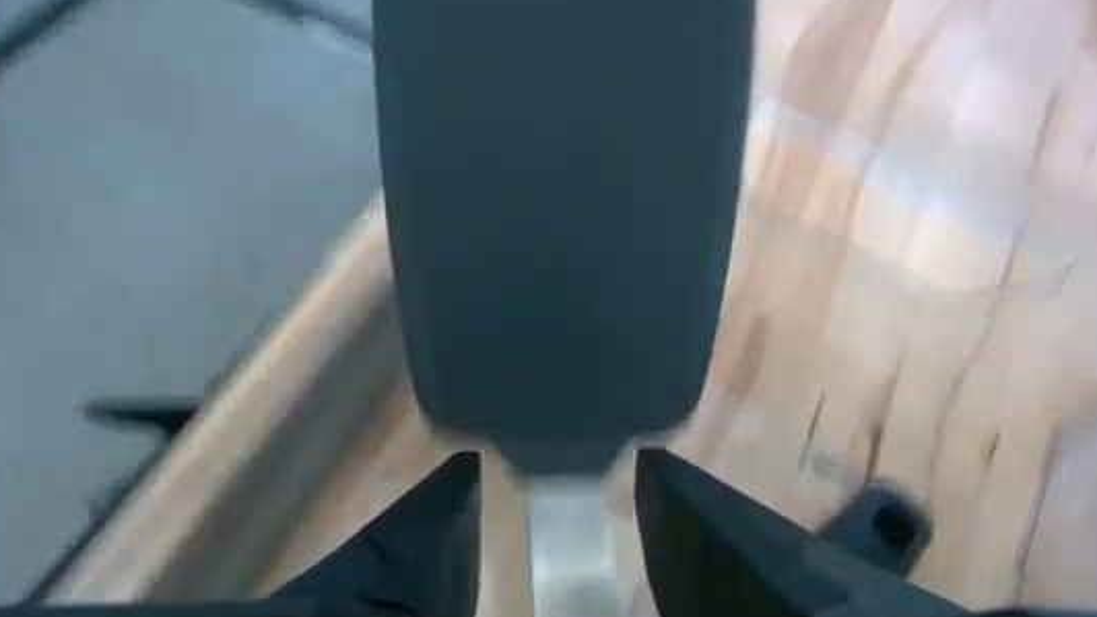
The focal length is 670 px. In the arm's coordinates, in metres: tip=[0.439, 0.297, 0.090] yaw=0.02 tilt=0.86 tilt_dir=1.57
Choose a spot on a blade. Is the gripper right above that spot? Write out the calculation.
Blade: pixel (561, 215)
Going straight down, the gripper lands at: (536, 588)
Error right in the picture ≈ 0.000 m
Error up in the picture ≈ 0.045 m
Picture right, in the arm's axes = (cos(yaw), sin(yaw)) = (cos(0.02), sin(0.02)) = (1.000, 0.020)
Picture up, in the arm's axes = (-sin(yaw), cos(yaw)) = (-0.020, 1.000)
Move = error right · picture right + error up · picture up = 0.000 · (1.000, 0.020) + 0.045 · (-0.020, 1.000) = (-0.001, 0.045) m
New position = tip + move = (0.439, 0.297) + (-0.001, 0.045) = (0.438, 0.342) m
Length of the move = √((-0.001)² + 0.045²) = 0.045 m
Lined up (within 0.02 m)? 0.045 ≥ 0.02, so no
